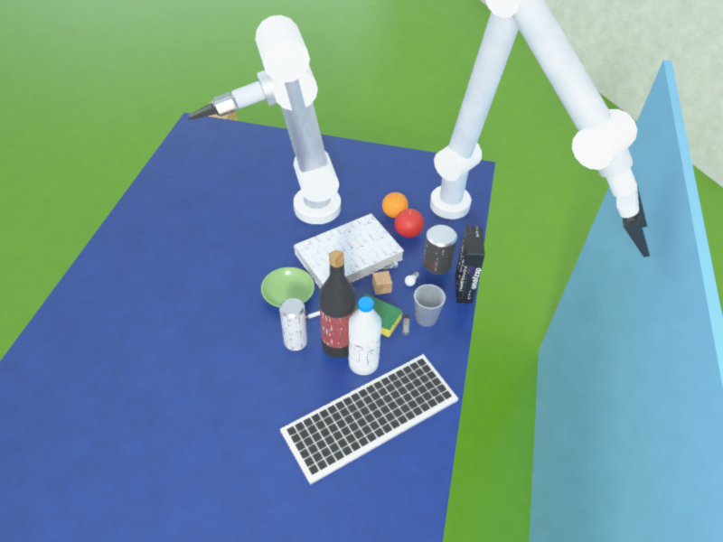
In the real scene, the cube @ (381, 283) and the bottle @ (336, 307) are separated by 0.26 meters, point to point.
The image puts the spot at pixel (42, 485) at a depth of 1.17 meters.
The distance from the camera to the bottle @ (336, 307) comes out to 1.23 meters.
